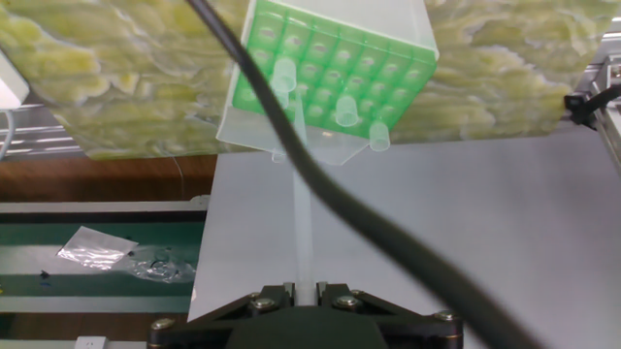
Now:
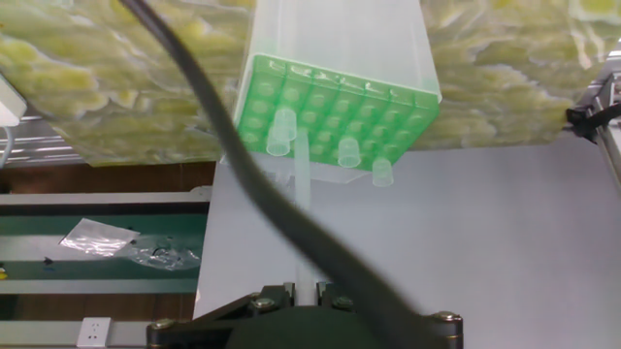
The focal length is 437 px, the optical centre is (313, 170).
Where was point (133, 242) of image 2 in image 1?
[131, 254]
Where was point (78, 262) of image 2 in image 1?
[75, 276]
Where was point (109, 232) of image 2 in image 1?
[107, 242]
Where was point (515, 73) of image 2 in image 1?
[511, 55]
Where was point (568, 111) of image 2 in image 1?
[566, 98]
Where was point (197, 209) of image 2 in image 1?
[195, 218]
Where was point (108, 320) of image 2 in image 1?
[103, 339]
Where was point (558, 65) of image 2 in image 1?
[553, 46]
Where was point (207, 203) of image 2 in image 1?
[205, 211]
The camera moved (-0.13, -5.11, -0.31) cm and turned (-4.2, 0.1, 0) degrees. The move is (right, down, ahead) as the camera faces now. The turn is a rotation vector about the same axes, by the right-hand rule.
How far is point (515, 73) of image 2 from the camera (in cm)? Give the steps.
Same point in image 1: (511, 55)
Lens distortion: small
With the camera's turn undone = (511, 55) rotated by (4.2, -0.1, 0) degrees = (515, 20)
Parallax in y = 20 − 73 = -53 px
Pixels from centre = 20 − 170 = -150 px
Depth = (focal length × move down − pixels from centre × move ahead) ÷ parallax = (437 × (-5.11) − (-150) × (-0.31)) ÷ (-53) = (-2233.07 − 46.5) ÷ (-53) = -2279.57 ÷ (-53) = 43.0 cm
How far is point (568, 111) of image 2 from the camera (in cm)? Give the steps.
Same point in image 1: (566, 98)
Lens distortion: small
With the camera's turn undone = (566, 98) rotated by (4.2, -0.1, 0) degrees = (569, 65)
Parallax in y = 65 − 111 = -46 px
Pixels from centre = 65 − 170 = -105 px
Depth = (focal length × move down − pixels from centre × move ahead) ÷ parallax = (437 × (-5.11) − (-105) × (-0.31)) ÷ (-46) = (-2233.07 − 32.55) ÷ (-46) = -2265.62 ÷ (-46) = 49.3 cm
